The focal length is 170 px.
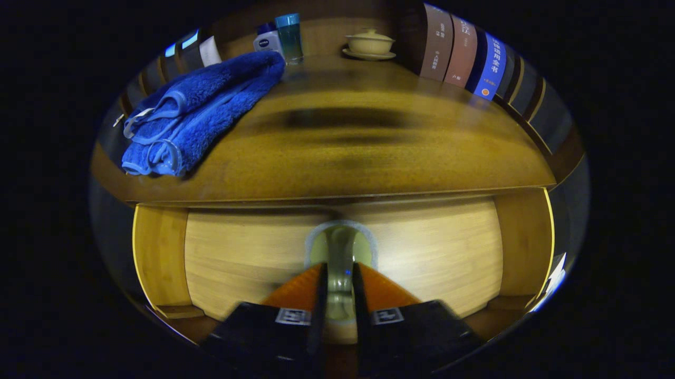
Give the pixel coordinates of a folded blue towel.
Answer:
(201,111)

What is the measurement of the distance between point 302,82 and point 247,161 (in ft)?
0.400

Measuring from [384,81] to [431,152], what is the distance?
4.49 inches

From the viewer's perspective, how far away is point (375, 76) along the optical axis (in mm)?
144

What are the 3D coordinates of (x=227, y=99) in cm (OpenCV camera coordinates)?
(-9.4, -9.1, 9.5)

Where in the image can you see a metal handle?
(339, 242)

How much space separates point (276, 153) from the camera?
9.6 centimetres

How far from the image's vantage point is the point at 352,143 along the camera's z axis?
97mm

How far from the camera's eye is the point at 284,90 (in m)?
0.132

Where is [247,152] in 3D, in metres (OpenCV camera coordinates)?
(-0.062, -0.033, 0.098)

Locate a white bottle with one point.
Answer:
(266, 39)

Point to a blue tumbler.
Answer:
[290,36]

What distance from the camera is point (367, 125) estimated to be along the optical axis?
10.4 cm

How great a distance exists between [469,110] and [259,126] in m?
0.200

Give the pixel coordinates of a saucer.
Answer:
(370, 57)

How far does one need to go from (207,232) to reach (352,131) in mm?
132

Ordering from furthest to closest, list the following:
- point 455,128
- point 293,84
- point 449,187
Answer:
point 293,84 → point 455,128 → point 449,187

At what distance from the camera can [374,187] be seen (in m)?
0.086

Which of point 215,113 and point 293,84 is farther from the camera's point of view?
point 293,84

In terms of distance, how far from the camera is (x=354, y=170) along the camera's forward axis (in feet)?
0.294

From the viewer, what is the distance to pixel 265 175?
90 mm

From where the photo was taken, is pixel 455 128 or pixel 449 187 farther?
pixel 455 128
